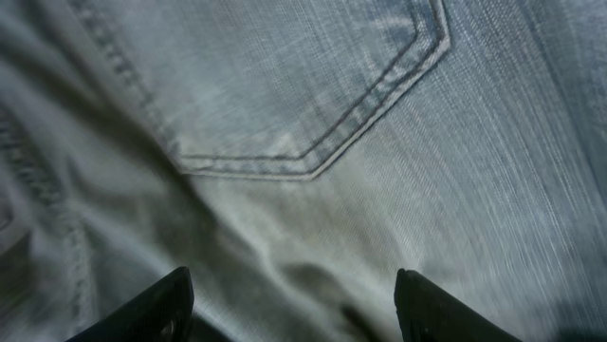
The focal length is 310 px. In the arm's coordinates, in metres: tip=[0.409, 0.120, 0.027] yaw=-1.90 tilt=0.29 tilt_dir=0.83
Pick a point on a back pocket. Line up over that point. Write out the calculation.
Back pocket: at (262, 80)
Where the gripper would land: (325, 224)
Offset right in the image ≈ -0.026 m
Offset up in the image ≈ 0.059 m
Image right, in the arm's axes = (cos(yaw), sin(yaw)) = (cos(-1.90), sin(-1.90)) = (-0.323, -0.946)
Image up, in the arm's axes = (-sin(yaw), cos(yaw)) = (0.946, -0.323)
Move = offset right × image right + offset up × image up = -0.026 × (-0.323, -0.946) + 0.059 × (0.946, -0.323) = (0.064, 0.006) m
Target = tip + move = (0.409, 0.120) + (0.064, 0.006) = (0.473, 0.126) m
Length of the move = √(0.064² + 0.006²) = 0.064 m
Lined up before moving (within 0.02 m)? 0.064 ≥ 0.02, so no
